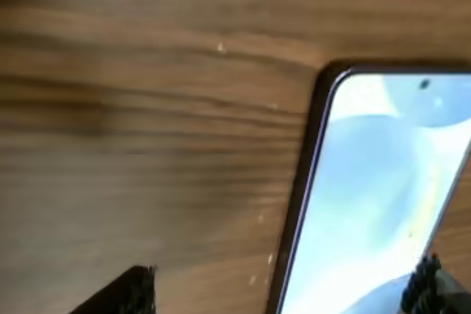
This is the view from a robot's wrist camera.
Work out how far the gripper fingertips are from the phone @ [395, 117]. The Euclidean distance from the gripper fingertips to the phone @ [395, 117] is 0.078 metres.
